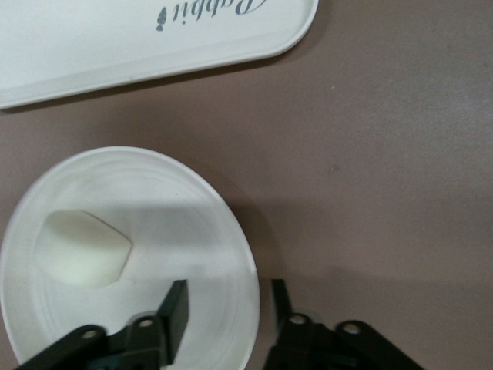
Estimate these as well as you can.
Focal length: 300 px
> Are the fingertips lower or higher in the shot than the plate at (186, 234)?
Lower
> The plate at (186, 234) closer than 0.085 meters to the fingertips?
Yes
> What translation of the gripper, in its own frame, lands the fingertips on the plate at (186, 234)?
Left by 0.032 meters, up by 0.021 meters, forward by 0.046 meters
